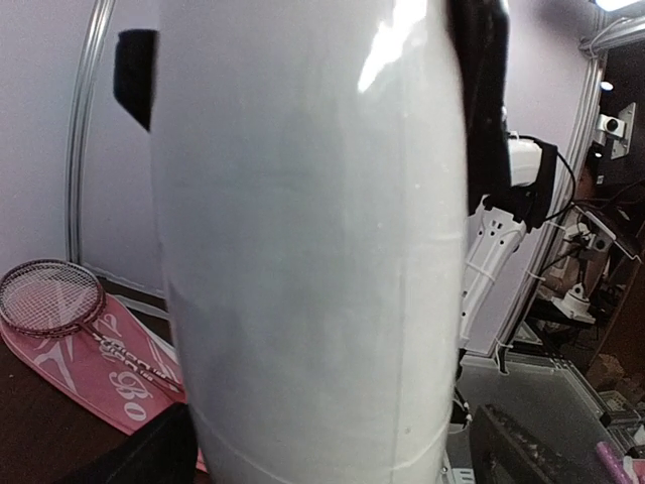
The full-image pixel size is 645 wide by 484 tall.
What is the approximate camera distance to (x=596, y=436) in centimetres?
45.9

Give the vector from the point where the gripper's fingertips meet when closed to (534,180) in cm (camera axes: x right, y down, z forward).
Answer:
(25.4, -14.2, 27.6)

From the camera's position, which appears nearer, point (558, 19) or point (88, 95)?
point (558, 19)

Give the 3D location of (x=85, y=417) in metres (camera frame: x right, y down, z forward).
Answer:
(-0.309, 0.208, 0.313)

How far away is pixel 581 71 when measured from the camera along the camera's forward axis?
1.617 ft

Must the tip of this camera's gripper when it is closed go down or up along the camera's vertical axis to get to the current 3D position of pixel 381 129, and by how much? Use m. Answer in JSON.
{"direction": "up", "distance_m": 0.072}

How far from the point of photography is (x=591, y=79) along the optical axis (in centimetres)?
48.8

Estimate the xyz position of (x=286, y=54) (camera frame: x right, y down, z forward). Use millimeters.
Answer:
(-7, -31, 46)

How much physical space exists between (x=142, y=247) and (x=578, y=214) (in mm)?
933

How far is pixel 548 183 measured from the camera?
0.370m

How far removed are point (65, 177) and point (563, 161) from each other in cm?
103.1

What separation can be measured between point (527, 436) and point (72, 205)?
0.856 metres

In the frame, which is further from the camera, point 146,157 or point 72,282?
point 146,157

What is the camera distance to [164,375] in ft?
1.378

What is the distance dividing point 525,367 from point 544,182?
0.512 meters

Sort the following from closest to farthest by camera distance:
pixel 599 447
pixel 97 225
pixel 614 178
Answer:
pixel 599 447, pixel 614 178, pixel 97 225

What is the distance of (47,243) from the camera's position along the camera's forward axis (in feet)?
1.861

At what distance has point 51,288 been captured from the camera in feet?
1.610

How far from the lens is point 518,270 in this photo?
2.093ft

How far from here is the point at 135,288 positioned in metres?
0.659

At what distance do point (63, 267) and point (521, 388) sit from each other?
3.215ft

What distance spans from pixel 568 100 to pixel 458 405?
2.034 feet

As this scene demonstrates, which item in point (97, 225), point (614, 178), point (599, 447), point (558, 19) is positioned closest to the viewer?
point (599, 447)

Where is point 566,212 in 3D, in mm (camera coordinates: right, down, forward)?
(472, -80, 566)

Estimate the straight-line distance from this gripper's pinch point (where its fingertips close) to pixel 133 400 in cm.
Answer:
39.6

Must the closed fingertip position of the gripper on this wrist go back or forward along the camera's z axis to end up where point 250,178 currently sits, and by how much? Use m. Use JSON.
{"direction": "back", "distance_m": 0.042}

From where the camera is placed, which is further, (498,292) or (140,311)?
(498,292)
